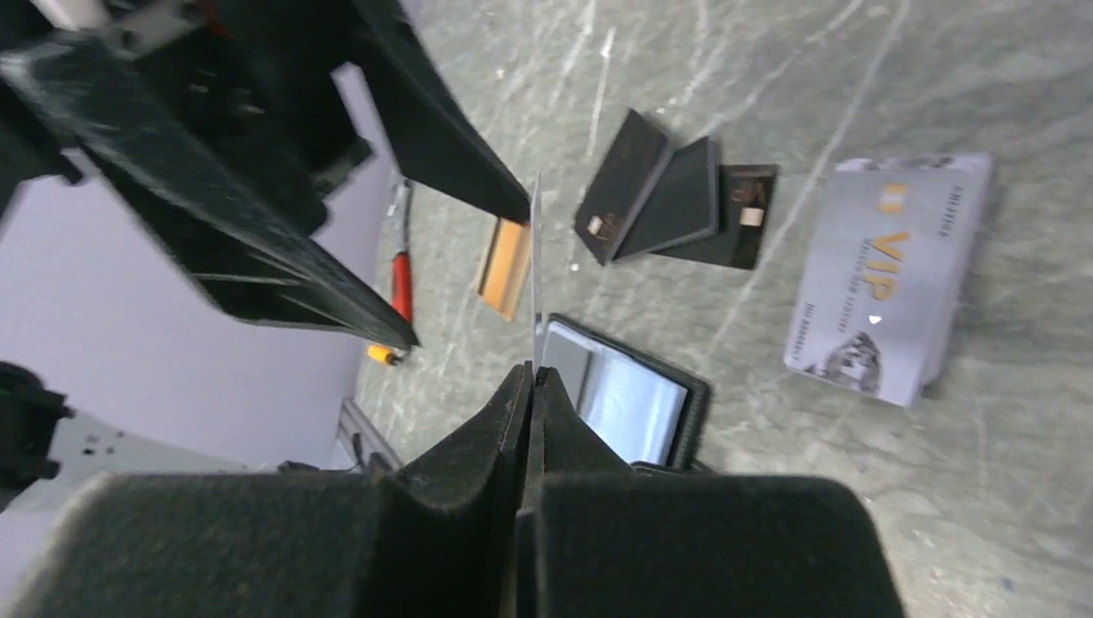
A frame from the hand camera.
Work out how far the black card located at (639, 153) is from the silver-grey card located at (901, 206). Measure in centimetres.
Looks like 16.9 centimetres.
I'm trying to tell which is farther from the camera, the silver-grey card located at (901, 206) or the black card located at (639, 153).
The farther one is the black card.
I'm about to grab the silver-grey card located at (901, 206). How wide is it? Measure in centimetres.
Maybe 5.6 centimetres.
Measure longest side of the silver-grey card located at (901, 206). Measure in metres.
Around 0.092 metres long.
